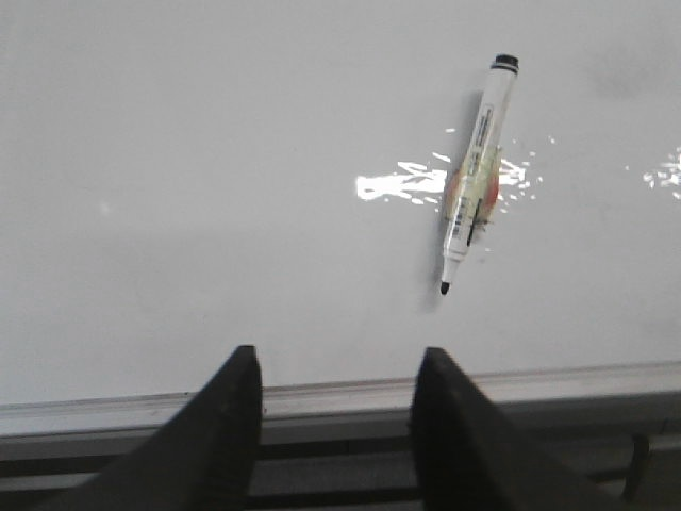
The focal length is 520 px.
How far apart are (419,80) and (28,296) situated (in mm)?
267

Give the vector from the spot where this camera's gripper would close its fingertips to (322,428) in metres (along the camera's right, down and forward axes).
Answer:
(-0.011, 0.087, 0.209)

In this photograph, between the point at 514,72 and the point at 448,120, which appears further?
the point at 448,120

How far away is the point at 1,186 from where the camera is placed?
313 mm

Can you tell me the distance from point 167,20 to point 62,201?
124mm

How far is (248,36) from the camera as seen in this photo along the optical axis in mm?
315

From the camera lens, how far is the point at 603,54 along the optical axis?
0.32 meters

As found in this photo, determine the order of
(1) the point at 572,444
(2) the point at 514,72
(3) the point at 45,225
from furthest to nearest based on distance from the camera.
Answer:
(1) the point at 572,444, (3) the point at 45,225, (2) the point at 514,72

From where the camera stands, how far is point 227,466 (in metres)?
0.08

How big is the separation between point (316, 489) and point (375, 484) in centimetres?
4.6

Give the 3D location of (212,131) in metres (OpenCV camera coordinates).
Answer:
(-0.077, -0.062, 0.316)

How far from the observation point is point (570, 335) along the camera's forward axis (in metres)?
0.33

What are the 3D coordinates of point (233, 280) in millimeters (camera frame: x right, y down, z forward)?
(-65, 28, 319)

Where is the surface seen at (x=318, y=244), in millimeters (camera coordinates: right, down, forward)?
(-14, 6, 319)

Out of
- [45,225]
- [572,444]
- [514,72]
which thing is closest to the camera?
[514,72]

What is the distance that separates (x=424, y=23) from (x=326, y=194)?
0.12m

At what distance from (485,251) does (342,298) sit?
0.09m

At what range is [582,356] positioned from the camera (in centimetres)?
32.8

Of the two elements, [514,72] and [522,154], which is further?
[522,154]

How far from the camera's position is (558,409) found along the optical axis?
330 mm

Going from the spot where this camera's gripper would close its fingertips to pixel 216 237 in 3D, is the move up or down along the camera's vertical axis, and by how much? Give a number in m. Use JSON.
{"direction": "up", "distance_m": 0.031}

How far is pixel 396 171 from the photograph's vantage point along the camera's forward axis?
319mm

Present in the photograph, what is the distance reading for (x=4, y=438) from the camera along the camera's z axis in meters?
0.32

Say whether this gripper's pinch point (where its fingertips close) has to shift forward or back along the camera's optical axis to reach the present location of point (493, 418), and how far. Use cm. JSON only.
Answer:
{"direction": "back", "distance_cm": 3.1}

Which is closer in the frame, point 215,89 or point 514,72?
point 514,72

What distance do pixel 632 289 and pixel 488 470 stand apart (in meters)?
0.30

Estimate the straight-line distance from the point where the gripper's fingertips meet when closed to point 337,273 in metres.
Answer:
0.20
